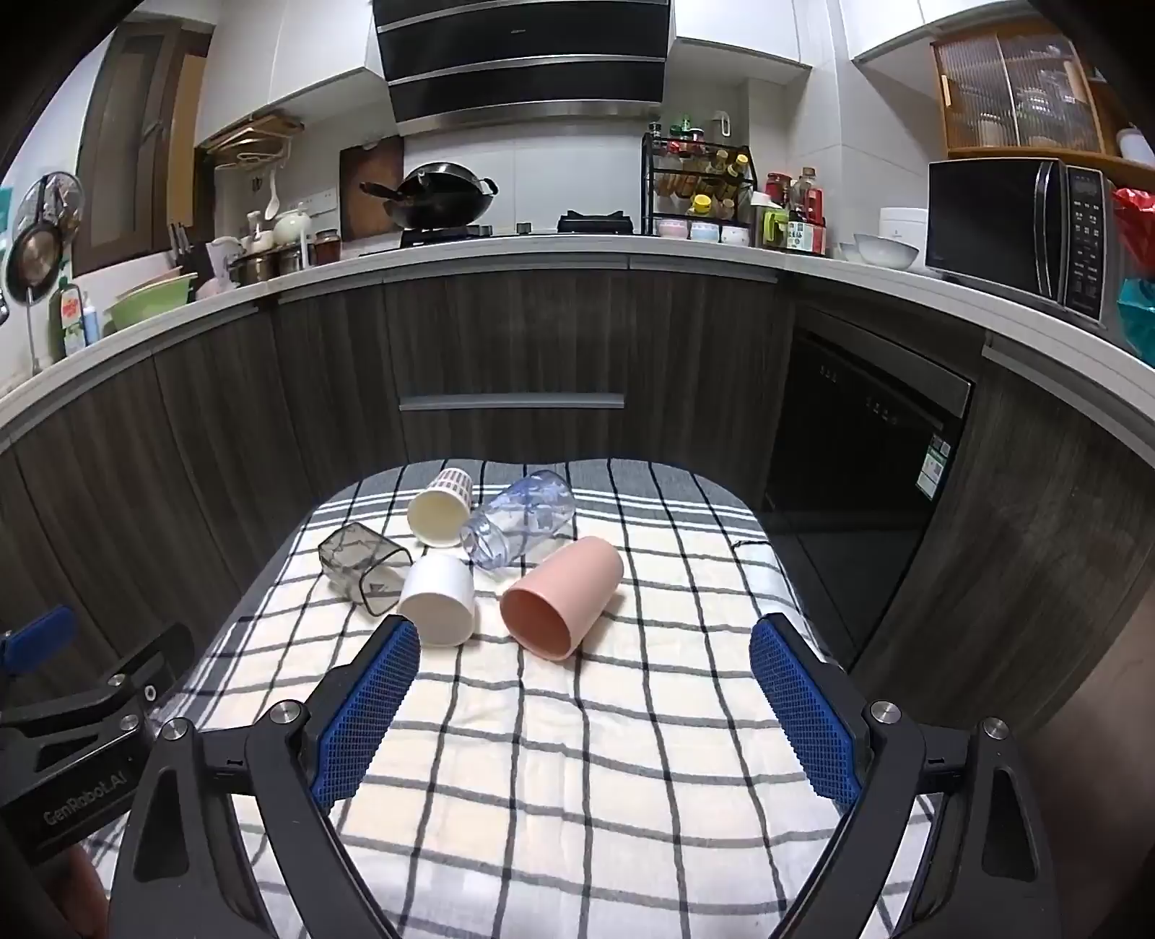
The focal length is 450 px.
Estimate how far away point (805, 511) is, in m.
0.910
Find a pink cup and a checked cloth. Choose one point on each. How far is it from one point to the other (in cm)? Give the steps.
Pink cup: at (571, 578), depth ≈ 35.5 cm
Checked cloth: at (627, 787), depth ≈ 25.7 cm
Offset in the image plane ≈ 13.8 cm
Depth offset = 35.5 - 25.7 = 9.8 cm
Straight-line distance = √(offset in the image plane² + depth offset²) = √(13.8² + 9.8²) = 16.9 cm
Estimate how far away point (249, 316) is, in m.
0.843
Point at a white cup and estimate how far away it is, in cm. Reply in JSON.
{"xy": [434, 601], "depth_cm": 33.9}
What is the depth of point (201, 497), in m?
0.749
